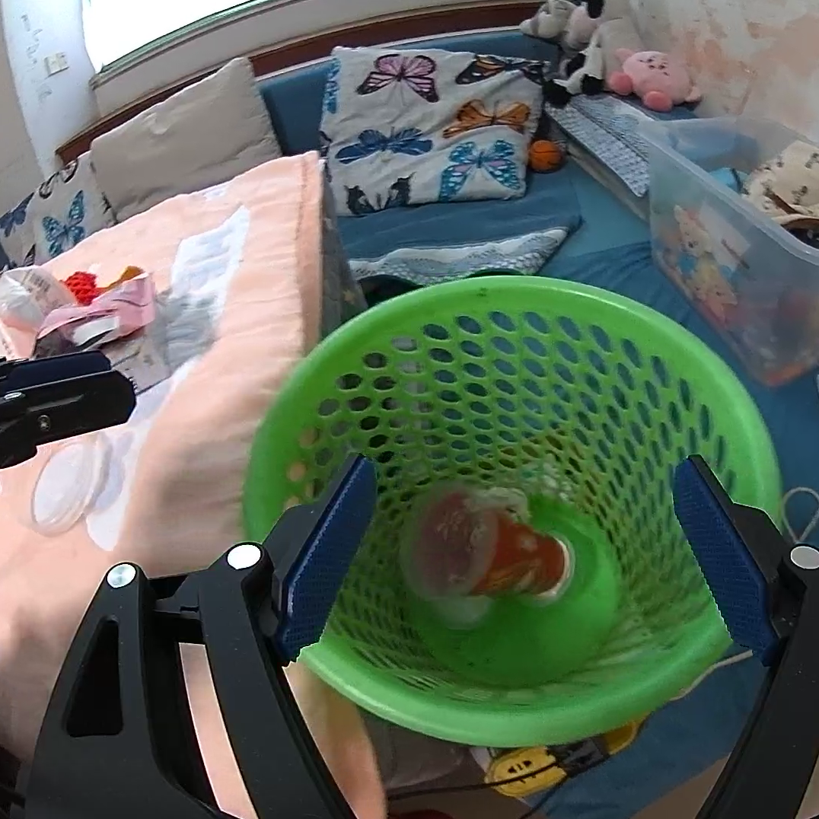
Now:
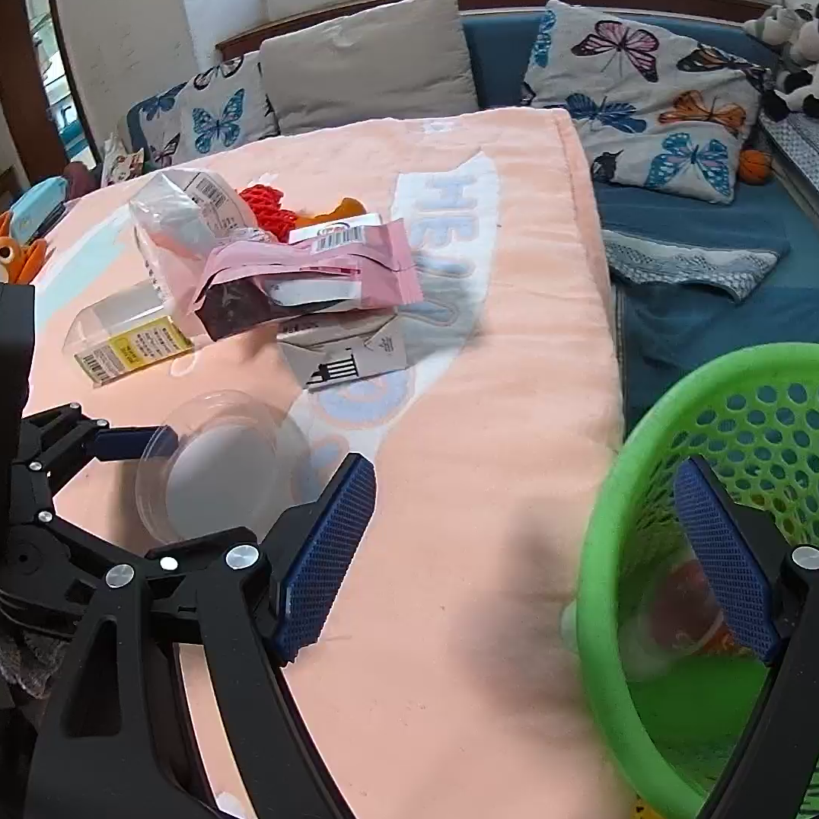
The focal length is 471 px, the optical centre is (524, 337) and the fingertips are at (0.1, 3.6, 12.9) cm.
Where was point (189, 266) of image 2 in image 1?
[29, 337]
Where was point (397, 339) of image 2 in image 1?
[156, 356]
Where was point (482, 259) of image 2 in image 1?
[224, 288]
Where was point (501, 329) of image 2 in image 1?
[227, 333]
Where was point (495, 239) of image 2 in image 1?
[236, 270]
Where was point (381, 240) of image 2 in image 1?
[136, 287]
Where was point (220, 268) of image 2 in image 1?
[42, 328]
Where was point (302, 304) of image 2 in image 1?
[88, 339]
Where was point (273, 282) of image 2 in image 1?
[71, 329]
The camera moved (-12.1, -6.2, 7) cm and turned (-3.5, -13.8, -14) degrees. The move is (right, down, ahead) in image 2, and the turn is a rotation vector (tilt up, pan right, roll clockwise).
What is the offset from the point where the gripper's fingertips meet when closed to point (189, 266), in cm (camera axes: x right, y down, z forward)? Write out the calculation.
Match in image 1: (29, 337)
Lens distortion: too large to triangulate
Depth ~ 22.1 cm
Right of the camera ~ -19.5 cm
Down from the camera ~ -4.1 cm
Offset = (right, down, depth) - fingertips = (-19.5, -4.1, 22.1) - (0.1, 3.6, 12.9) = (-19.6, -7.7, 9.2) cm
Between the fingers? no
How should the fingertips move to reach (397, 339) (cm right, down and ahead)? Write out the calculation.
Match in image 1: (156, 356)
Lens distortion: too large to triangulate
Depth ~ 23.7 cm
Right of the camera ~ -6.6 cm
Down from the camera ~ 0.1 cm
Offset = (right, down, depth) - fingertips = (-6.6, 0.1, 23.7) - (0.1, 3.6, 12.9) = (-6.7, -3.5, 10.8) cm
Between the fingers? no
